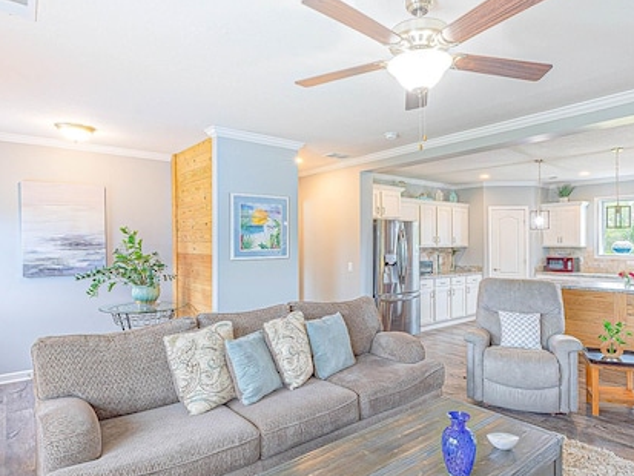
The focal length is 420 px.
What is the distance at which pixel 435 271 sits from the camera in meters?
7.30

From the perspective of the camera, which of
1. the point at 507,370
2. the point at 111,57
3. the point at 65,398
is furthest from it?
the point at 507,370

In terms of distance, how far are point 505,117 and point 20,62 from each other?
12.3 ft

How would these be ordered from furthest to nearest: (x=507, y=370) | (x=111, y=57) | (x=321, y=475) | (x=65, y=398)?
(x=507, y=370) → (x=111, y=57) → (x=65, y=398) → (x=321, y=475)

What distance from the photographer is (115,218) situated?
5.20m

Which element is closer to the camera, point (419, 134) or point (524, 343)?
point (524, 343)

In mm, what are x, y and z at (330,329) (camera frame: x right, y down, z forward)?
(120, 683, 3112)

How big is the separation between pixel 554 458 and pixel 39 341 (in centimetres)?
279

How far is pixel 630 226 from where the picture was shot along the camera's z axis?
6457mm

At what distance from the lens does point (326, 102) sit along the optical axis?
3.42m

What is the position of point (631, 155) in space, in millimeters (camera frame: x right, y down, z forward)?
(4152, -1082, 5102)

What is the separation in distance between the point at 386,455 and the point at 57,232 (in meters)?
4.38

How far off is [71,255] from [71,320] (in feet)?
2.43

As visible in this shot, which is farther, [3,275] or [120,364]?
[3,275]

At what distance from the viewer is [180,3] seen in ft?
6.86

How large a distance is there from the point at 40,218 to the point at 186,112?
2.21 meters

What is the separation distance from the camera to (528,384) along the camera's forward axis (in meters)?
3.21

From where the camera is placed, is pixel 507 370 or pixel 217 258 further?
pixel 217 258

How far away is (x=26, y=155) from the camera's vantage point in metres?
4.73

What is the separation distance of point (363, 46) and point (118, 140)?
11.2ft

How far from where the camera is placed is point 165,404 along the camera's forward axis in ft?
8.44

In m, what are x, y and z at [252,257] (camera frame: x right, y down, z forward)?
(-0.67, 0.21, 4.57)

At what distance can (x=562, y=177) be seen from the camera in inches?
267
